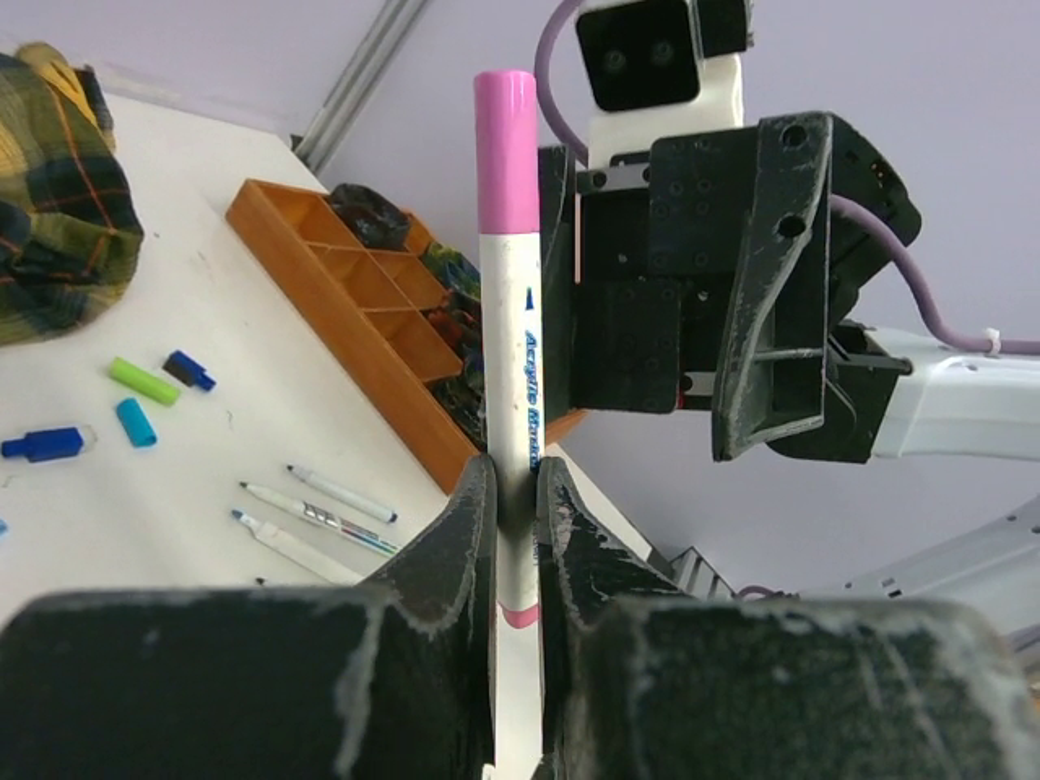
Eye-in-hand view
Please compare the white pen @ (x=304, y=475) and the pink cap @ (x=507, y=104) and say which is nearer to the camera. The pink cap is nearer.
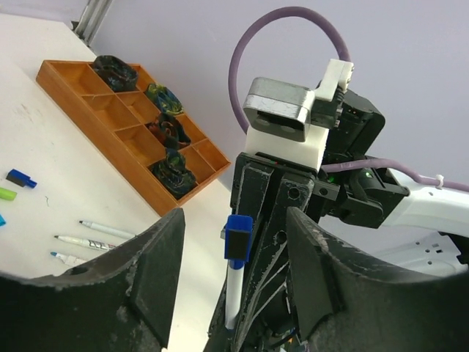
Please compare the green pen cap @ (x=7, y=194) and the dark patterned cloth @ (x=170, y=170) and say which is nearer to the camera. The green pen cap is nearer.
